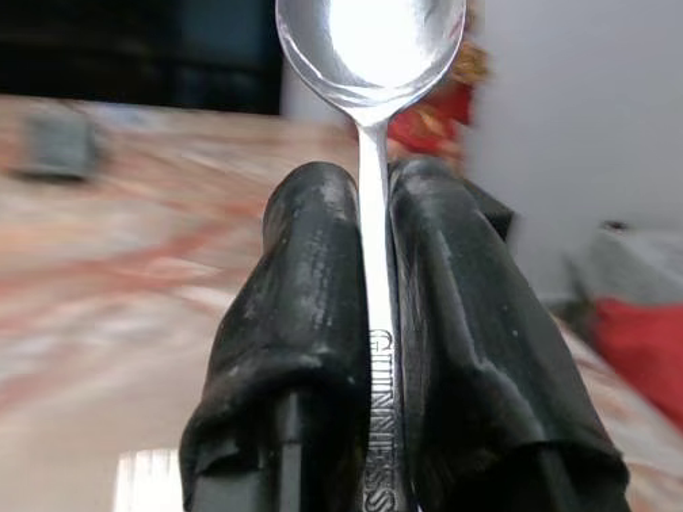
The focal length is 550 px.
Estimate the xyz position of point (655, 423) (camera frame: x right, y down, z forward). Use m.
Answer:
(0.174, 0.093, 0.301)

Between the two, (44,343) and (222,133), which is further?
(222,133)

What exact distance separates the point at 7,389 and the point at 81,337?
0.158ft

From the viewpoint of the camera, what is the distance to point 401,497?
0.070 m

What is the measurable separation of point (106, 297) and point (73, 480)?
144 mm

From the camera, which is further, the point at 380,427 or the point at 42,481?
the point at 42,481

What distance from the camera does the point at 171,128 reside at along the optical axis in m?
0.769

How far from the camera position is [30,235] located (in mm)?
402

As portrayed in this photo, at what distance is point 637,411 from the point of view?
1.016 feet

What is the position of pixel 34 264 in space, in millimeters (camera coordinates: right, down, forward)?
(-202, 6, 366)

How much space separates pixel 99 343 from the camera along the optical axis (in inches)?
11.81

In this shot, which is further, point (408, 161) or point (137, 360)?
point (137, 360)

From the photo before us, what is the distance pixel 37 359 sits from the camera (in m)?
0.282

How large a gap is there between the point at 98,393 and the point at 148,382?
0.023 meters

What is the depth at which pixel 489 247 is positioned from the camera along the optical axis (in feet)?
0.237

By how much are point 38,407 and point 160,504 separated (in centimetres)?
8.2

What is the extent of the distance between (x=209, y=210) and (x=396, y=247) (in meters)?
0.421

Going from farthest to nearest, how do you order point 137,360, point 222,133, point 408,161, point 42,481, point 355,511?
1. point 222,133
2. point 137,360
3. point 42,481
4. point 408,161
5. point 355,511

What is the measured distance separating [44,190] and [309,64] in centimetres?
43.8

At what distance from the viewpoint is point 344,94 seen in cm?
11.8

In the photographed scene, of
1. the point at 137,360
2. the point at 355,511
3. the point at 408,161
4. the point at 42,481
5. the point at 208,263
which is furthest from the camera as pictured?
the point at 208,263

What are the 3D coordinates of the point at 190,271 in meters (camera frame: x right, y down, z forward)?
(-0.105, 0.011, 0.384)

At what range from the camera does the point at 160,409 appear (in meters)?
0.261
